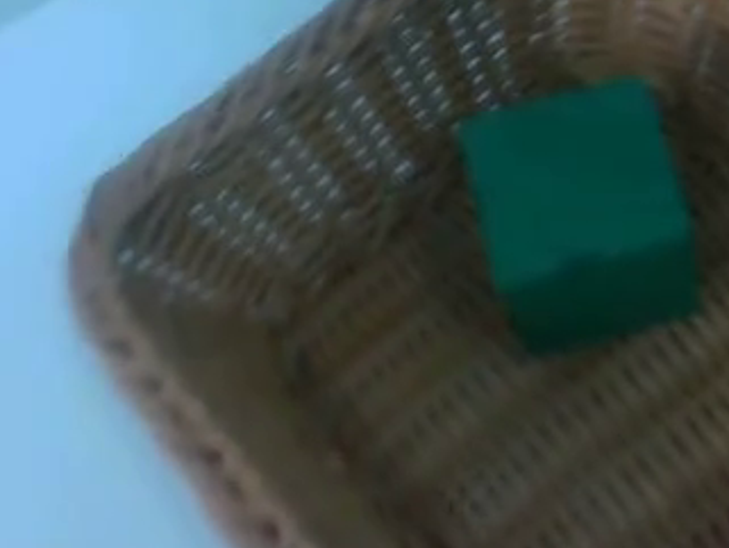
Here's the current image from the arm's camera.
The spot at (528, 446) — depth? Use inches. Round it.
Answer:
14 inches
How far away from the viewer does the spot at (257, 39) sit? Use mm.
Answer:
466 millimetres
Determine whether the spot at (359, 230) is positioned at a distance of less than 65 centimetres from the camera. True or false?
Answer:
true
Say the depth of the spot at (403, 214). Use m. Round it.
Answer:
0.41 metres
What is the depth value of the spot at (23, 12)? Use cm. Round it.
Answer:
49 centimetres
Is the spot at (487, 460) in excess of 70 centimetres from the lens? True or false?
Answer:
false
